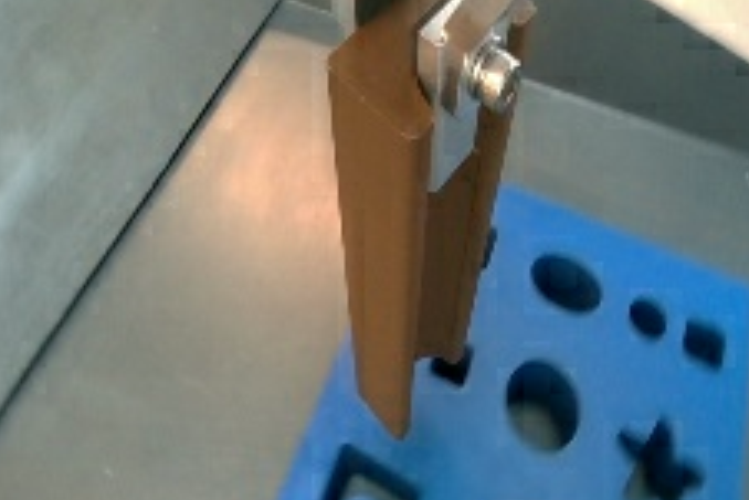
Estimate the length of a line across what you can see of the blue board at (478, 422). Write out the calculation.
True span ≈ 24.1 cm
Endpoints: (317, 413), (743, 439)
Span in pixels = √((743 - 317)² + (439 - 413)²) = 427 px
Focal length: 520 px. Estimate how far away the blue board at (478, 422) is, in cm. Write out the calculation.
Distance = focal length · true span / span in pixels = 520 · 24.1 / 427 = 29.3 cm
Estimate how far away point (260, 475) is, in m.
0.345
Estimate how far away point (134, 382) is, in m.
0.380
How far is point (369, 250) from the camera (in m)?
0.150
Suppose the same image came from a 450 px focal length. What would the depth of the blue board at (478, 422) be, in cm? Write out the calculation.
Distance = focal length · true span / span in pixels = 450 · 24.1 / 427 = 25.4 cm
